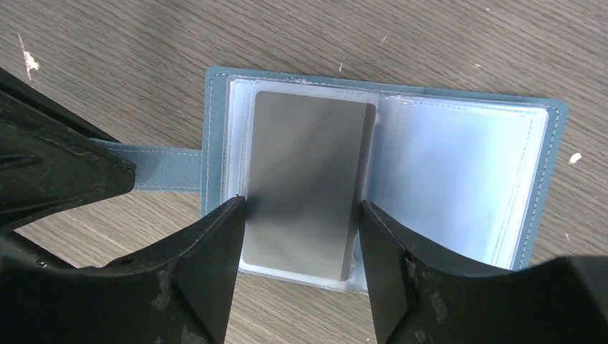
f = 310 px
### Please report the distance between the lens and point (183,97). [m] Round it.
Approx. 0.16 metres.

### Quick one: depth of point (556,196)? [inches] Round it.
Approx. 6 inches.

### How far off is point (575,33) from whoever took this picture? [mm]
Approx. 131 millimetres.

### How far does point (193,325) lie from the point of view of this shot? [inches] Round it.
Approx. 3 inches.

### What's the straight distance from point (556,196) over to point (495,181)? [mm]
Approx. 31 millimetres.

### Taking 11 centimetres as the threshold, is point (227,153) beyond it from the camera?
Yep.

